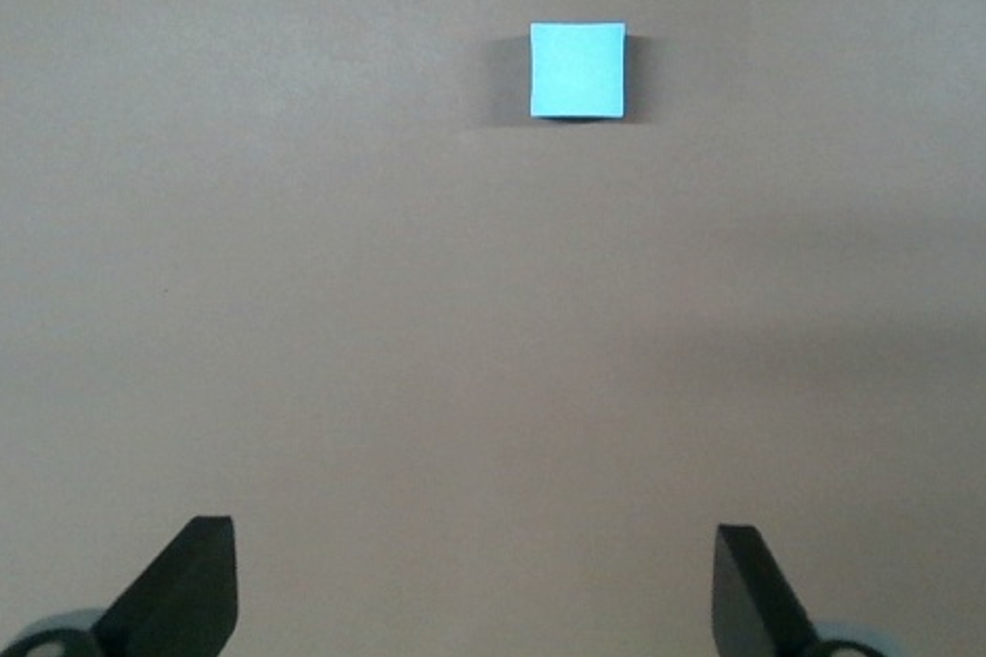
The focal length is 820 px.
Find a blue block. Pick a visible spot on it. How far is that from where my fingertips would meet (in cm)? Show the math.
Where the fingertips would meet: pixel (475, 570), depth ~ 16.4 cm
Blue block: pixel (577, 55), depth ~ 52.6 cm
Forward = object depth - fingertip depth = 52.6 - 16.4 = 36.2 cm
Right of the fingertips ~ 4.3 cm
Down from the fingertips ~ -19.6 cm
Straight-line distance = sqrt(forward**2 + right**2 + down**2) = sqrt(36.2**2 + 4.3**2 + (-19.6)**2) = 41.4 cm
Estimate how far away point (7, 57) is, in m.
0.616
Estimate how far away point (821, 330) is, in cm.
60.6
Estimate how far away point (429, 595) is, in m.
0.662
